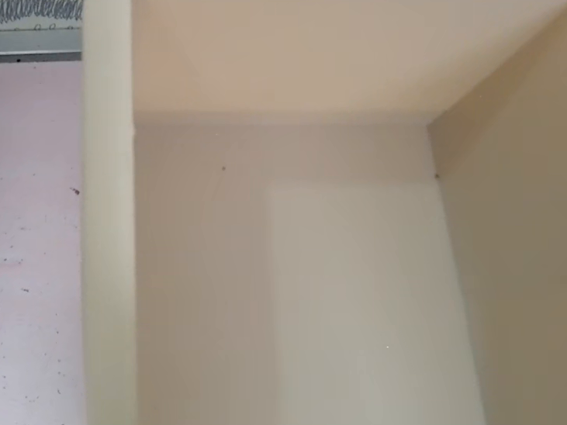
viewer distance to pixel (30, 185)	34.7 centimetres
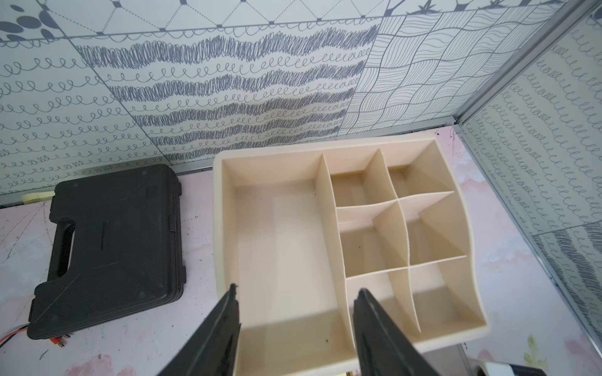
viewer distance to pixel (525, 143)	50.9 centimetres
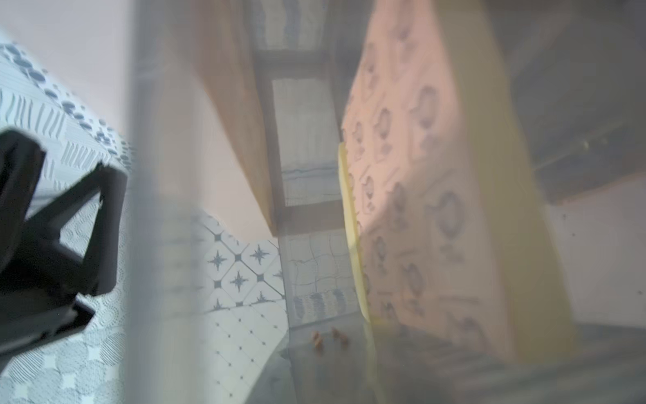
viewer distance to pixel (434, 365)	11.1 centimetres
